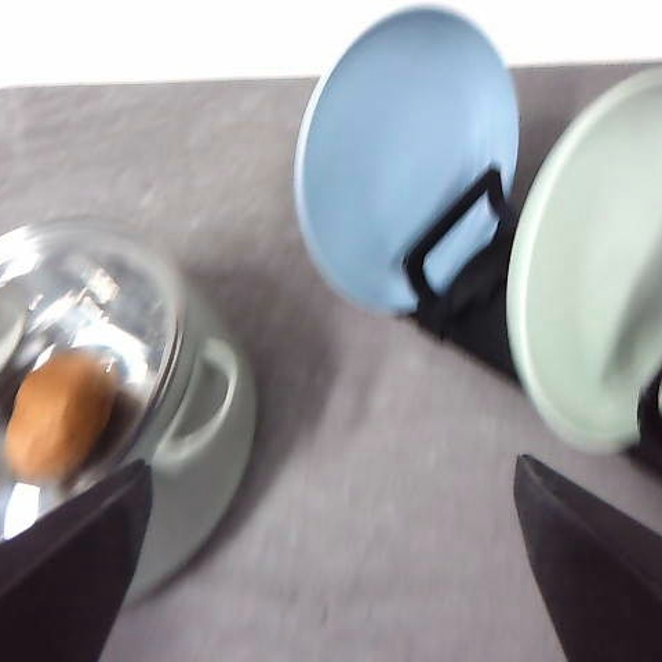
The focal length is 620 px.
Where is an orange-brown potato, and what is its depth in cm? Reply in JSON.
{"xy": [65, 399], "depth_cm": 42.1}
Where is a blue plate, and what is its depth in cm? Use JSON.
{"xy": [411, 116], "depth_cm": 44.1}
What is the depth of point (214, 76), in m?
0.788
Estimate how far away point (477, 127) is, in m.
0.468
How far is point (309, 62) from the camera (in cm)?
72.5
